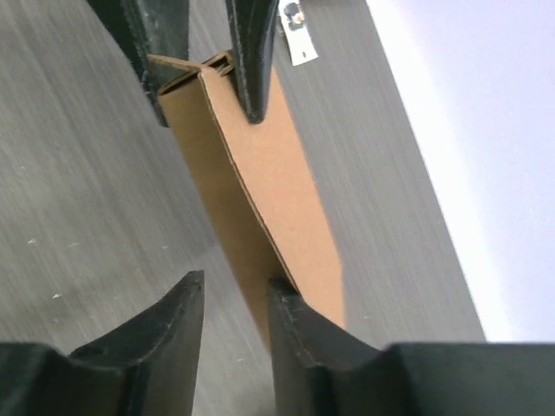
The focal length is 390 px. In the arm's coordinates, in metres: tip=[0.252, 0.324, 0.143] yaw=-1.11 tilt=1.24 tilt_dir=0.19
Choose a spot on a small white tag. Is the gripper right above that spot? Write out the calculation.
Small white tag: at (297, 51)
Going straight down, the gripper lands at: (234, 282)
Error right in the image ≈ 0.165 m
Error up in the image ≈ 0.273 m
Image right, in the arm's axes = (cos(yaw), sin(yaw)) = (cos(-1.11), sin(-1.11)) = (0.445, -0.896)
Image up, in the arm's axes = (-sin(yaw), cos(yaw)) = (0.896, 0.445)
Move = error right × image right + error up × image up = 0.165 × (0.445, -0.896) + 0.273 × (0.896, 0.445) = (0.318, -0.026) m
Goal = tip + move = (0.252, 0.324) + (0.318, -0.026) = (0.570, 0.298) m
Length of the move = √(0.318² + (-0.026)²) = 0.319 m
Lined up (within 0.02 m)? 0.319 ≥ 0.02, so no
